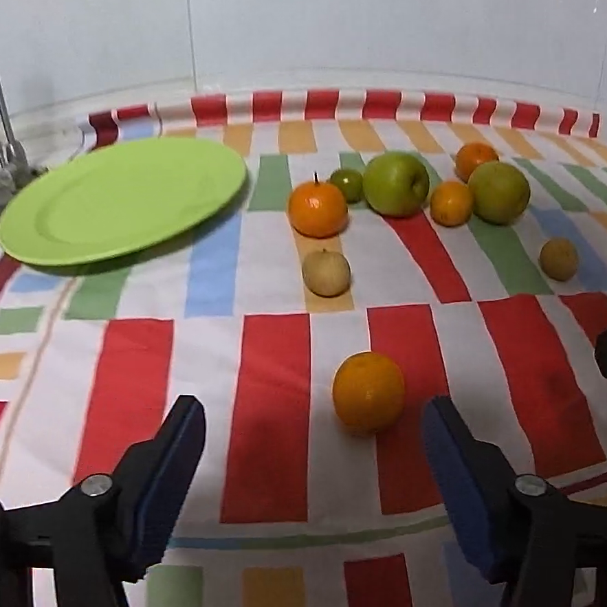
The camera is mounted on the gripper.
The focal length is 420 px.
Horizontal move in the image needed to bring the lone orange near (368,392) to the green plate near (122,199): left.
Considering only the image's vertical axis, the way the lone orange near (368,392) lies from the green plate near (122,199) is down.
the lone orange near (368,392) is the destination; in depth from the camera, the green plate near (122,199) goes closer
